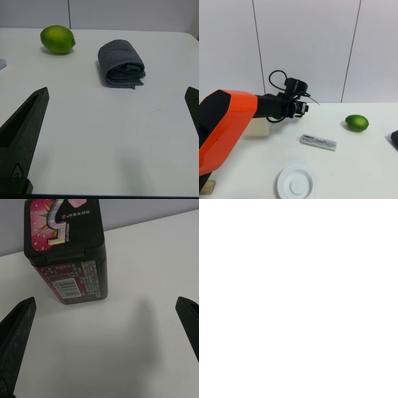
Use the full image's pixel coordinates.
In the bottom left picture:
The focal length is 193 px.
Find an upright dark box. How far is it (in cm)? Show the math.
Location: (66, 252)
Endpoints: (23, 252), (105, 249)
Size in pixels = √((105 − 23)² + (252 − 249)²) = 82 px
Physical size ≈ 4.2 cm
Depth = focal length × physical size ÷ size in pixels = 193 × 4.2 ÷ 82 = 9.9 cm
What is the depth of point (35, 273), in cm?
19.2
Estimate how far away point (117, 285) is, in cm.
18.1
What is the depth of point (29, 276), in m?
0.191
